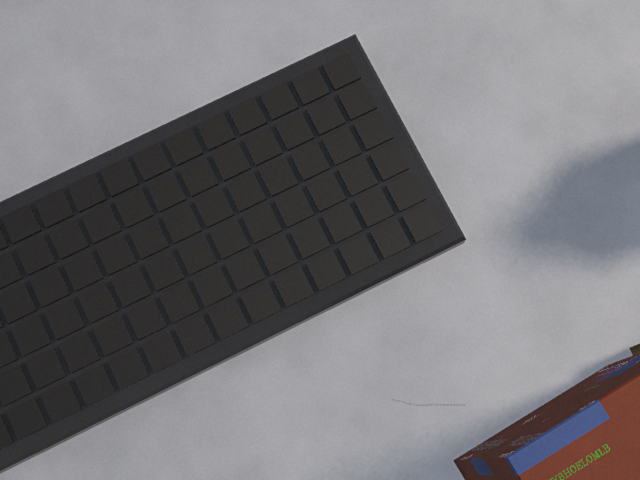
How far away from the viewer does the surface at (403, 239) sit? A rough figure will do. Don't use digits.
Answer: Twenty-two inches.
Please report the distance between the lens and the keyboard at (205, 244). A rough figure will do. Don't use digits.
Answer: Twenty-two inches.
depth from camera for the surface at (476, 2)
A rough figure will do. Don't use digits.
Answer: Twenty-four inches.
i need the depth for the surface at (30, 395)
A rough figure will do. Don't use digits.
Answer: Twenty-two inches.
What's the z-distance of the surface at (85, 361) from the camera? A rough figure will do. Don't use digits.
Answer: Twenty-two inches.
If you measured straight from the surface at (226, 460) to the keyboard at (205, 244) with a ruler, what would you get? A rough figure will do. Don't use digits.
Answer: Four inches.
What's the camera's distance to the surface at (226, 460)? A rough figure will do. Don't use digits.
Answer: Twenty-two inches.
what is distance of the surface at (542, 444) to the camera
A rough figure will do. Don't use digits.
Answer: Sixteen inches.
